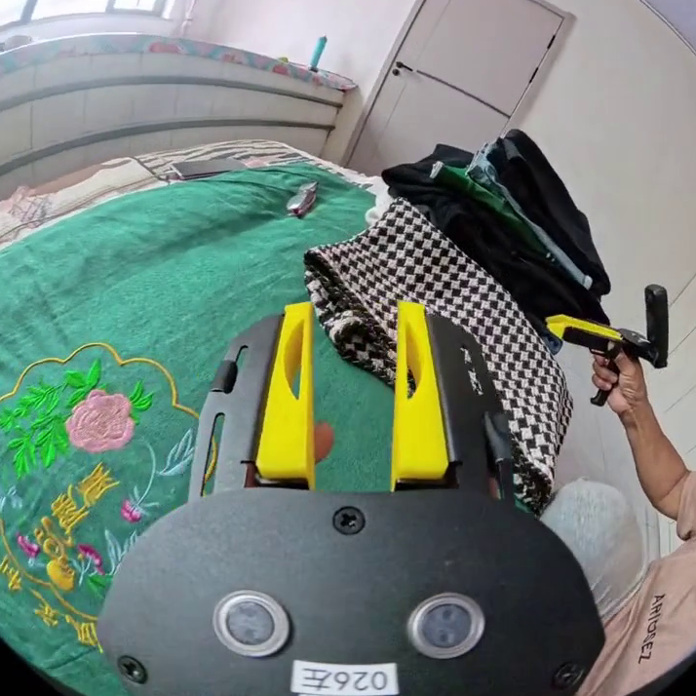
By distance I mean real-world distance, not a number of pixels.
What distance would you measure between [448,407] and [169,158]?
0.770m

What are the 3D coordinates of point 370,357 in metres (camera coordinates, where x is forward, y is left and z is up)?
(0.326, -0.027, -0.011)

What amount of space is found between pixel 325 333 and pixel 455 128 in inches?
83.86

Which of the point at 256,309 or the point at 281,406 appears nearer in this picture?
the point at 281,406

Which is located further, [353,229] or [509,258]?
[353,229]

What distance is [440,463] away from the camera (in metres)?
0.067

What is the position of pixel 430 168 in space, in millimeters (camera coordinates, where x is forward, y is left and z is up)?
(468, -169, 365)

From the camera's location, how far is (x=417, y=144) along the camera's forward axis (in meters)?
1.677

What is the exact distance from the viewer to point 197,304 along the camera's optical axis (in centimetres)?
28.9

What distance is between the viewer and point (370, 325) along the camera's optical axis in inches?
13.08

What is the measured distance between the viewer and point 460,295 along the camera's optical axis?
42.9 cm

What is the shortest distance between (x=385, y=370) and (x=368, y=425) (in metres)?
0.069

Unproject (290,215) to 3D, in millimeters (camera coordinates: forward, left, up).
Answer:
(500, 117, 260)

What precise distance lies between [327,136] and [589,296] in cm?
231.6

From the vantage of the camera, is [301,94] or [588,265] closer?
[588,265]

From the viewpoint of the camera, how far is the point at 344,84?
1.474 metres

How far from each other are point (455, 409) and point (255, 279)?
0.331m

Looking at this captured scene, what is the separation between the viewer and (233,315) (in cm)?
30.1

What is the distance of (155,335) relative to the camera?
0.247m

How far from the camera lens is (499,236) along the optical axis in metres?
0.415

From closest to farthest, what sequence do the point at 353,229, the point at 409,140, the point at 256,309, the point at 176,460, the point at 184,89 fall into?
the point at 176,460
the point at 256,309
the point at 353,229
the point at 184,89
the point at 409,140

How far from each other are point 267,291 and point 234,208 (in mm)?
217

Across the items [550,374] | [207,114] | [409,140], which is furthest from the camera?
[409,140]
